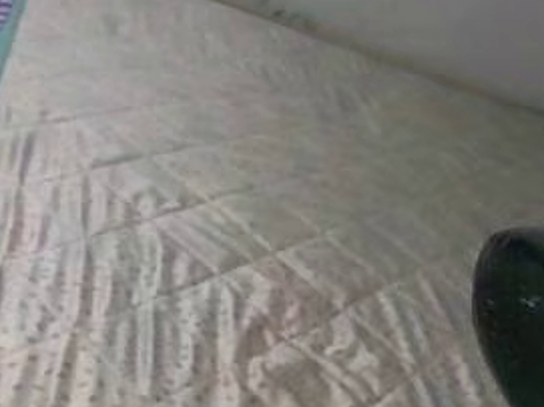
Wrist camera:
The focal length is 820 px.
A string stretched from pixel (x=63, y=89) to pixel (x=145, y=21) would measure 33.7 cm.
Comparing pixel (x=338, y=263) with pixel (x=145, y=21), the nearer to the camera is pixel (x=338, y=263).
When pixel (x=181, y=95) and pixel (x=123, y=131) are compared by camera distance, the farther is pixel (x=181, y=95).
From the viewpoint of this photo, pixel (x=316, y=183) is 105.1 cm away.
The distance from the camera to pixel (x=201, y=237) comes out to 84.2 cm.
Pixel (x=63, y=89) appears at a camera distance of 98.1 cm.
The direct distance between pixel (x=338, y=263) and pixel (x=181, y=95) works out to 34.6 cm.
